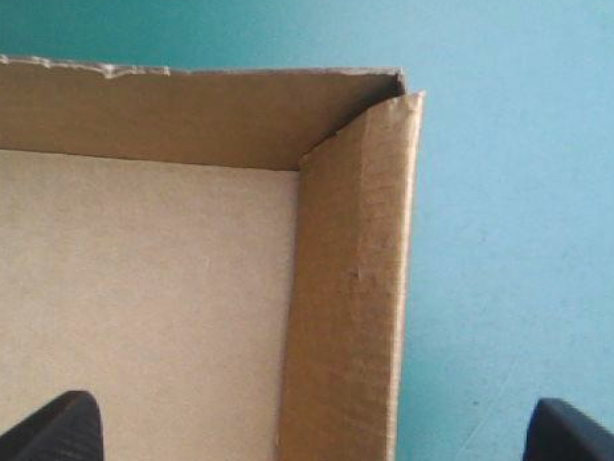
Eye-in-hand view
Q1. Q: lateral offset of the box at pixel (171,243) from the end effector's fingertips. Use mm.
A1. Approximately 61mm left.

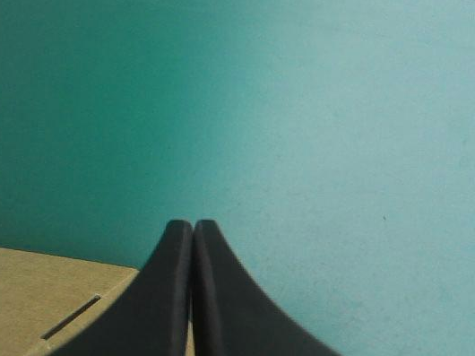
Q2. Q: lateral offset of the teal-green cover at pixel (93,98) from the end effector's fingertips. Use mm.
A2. Approximately 91mm left.

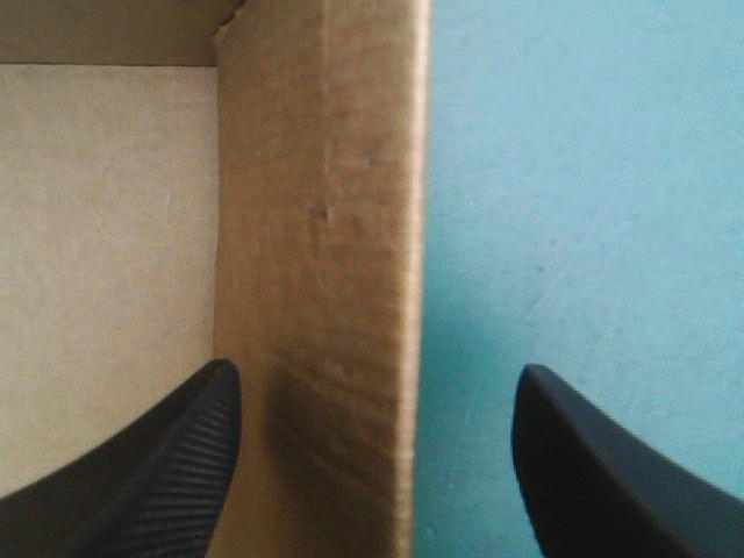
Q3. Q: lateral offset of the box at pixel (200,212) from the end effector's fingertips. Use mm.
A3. Approximately 56mm left.

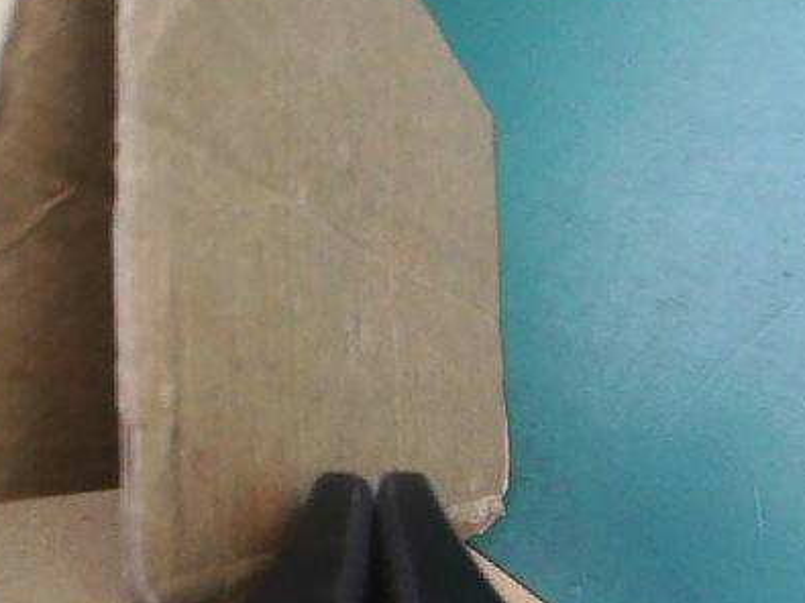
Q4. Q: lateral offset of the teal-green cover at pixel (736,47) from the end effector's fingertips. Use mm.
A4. Approximately 92mm right.

